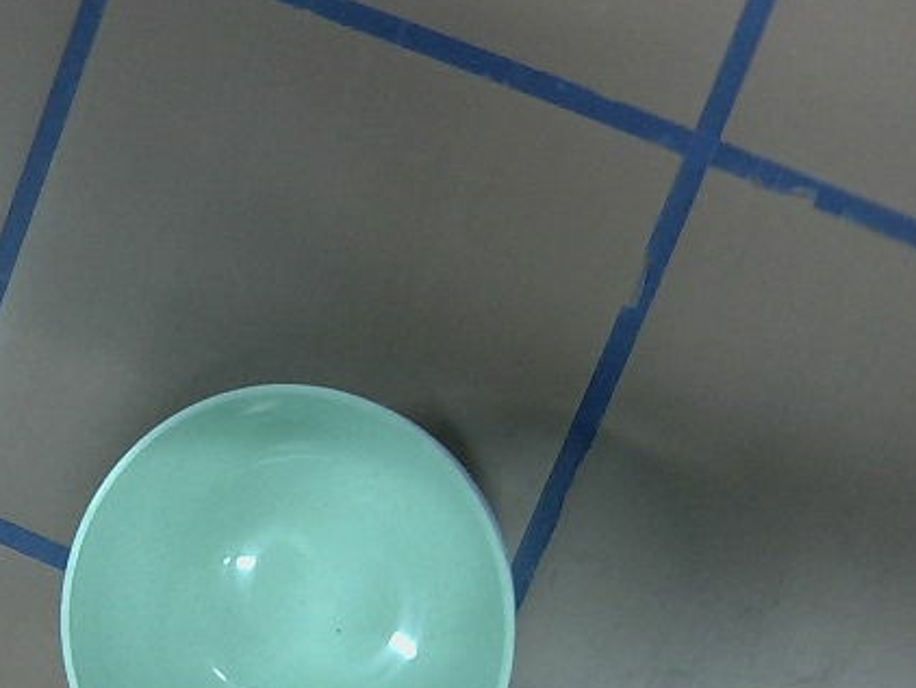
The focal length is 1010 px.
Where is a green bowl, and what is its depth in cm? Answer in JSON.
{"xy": [289, 604], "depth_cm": 39.2}
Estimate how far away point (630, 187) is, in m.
0.382
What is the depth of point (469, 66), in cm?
38.3
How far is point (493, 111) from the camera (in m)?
0.383
